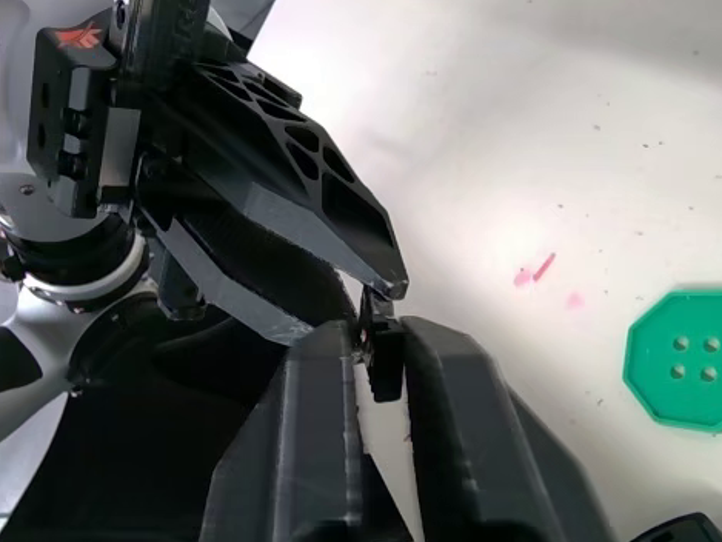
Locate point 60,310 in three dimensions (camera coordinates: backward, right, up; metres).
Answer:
(-0.295, -0.154, -0.020)

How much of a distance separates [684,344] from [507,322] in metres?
0.075

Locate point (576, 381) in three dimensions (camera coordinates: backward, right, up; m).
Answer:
(-0.233, 0.082, -0.042)

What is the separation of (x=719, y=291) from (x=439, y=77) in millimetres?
206

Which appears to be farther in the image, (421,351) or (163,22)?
(163,22)

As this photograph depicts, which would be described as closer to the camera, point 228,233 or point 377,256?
point 377,256

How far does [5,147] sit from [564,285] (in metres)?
0.204

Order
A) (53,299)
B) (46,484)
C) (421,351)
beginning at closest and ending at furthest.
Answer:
(421,351), (53,299), (46,484)

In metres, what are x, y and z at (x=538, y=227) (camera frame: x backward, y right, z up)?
(-0.268, 0.076, 0.019)

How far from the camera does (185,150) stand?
0.125 meters

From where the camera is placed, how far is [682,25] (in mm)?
243

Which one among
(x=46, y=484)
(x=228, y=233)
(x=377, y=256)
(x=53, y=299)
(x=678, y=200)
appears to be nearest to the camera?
(x=377, y=256)

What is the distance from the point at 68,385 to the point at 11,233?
0.090m

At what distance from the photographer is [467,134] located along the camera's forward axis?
1.053ft

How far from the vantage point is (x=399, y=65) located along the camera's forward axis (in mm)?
390

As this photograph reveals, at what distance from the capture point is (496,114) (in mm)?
308

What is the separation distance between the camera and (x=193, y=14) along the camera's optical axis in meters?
0.121

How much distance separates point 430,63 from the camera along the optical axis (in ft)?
1.193

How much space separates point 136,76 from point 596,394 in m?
0.189

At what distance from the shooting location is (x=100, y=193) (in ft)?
0.430

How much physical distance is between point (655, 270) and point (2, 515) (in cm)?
66.1

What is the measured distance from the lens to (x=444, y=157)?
12.99 inches

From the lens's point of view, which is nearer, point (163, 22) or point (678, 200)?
point (163, 22)
